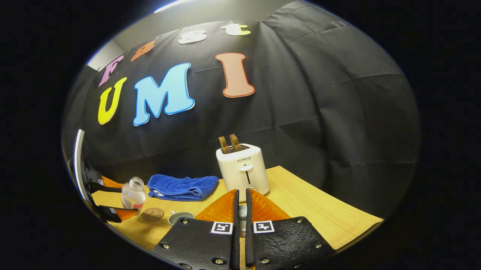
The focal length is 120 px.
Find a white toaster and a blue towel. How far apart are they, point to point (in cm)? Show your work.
White toaster: pixel (241, 163), depth ~ 27.9 cm
Blue towel: pixel (171, 188), depth ~ 38.0 cm
Gap across the image ~ 32.2 cm
Depth gap = 38.0 - 27.9 = 10.1 cm
Straight-line distance = sqrt(gap across the image**2 + depth gap**2) = sqrt(32.2**2 + 10.1**2) = 33.7 cm
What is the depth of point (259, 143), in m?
0.546
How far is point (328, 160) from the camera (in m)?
0.402
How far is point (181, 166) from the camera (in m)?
0.488
